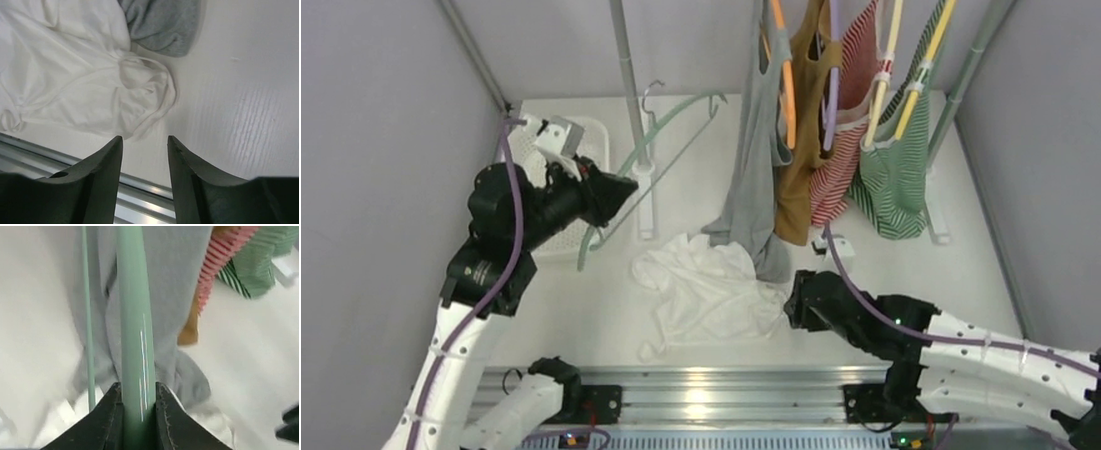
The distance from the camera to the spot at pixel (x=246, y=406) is 23 in.
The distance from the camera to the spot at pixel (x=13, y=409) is 18 in.
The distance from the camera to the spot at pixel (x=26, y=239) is 24 in.
